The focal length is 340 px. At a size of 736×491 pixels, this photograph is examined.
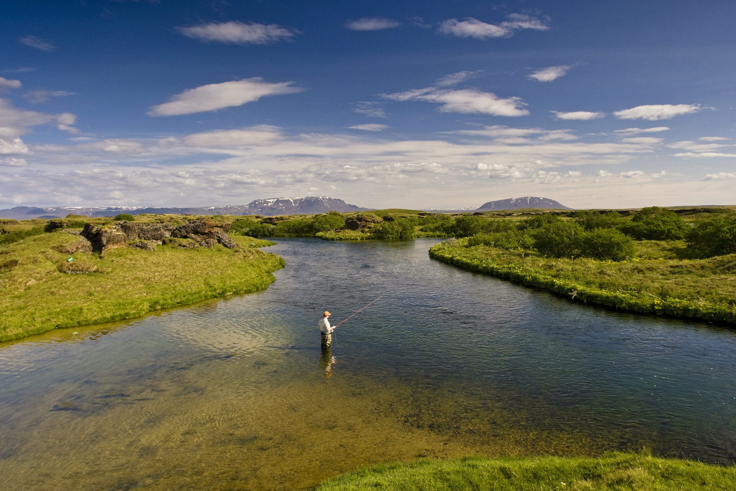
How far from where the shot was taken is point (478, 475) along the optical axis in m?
10.7

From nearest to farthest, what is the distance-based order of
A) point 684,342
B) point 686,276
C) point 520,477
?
point 520,477 → point 684,342 → point 686,276

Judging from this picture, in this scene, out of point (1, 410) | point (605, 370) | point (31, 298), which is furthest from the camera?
point (31, 298)

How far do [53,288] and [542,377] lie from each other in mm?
40214

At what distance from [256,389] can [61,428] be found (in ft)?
26.6

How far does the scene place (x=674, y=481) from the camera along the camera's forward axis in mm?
9585

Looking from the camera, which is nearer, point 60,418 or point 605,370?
point 60,418

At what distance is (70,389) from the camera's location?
1782 cm

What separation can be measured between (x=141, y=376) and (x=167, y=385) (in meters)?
2.32

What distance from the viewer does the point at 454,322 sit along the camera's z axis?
2957 cm

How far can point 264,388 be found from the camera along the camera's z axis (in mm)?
18306

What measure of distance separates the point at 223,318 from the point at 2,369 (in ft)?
44.7

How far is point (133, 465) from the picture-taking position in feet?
40.8

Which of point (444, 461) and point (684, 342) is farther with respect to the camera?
point (684, 342)

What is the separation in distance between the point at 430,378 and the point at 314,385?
6.54 meters

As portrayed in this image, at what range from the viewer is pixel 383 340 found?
2556 centimetres

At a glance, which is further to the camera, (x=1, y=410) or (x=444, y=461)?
(x=1, y=410)

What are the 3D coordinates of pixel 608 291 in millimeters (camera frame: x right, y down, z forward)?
(24509, 4711, 35174)

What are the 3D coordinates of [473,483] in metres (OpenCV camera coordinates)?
(3.16, 7.14, 10.30)

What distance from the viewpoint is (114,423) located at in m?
15.0

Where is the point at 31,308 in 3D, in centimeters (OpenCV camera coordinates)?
(-2708, 511, 2711)

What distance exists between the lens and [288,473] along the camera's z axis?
11979mm

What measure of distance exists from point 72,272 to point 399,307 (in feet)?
110
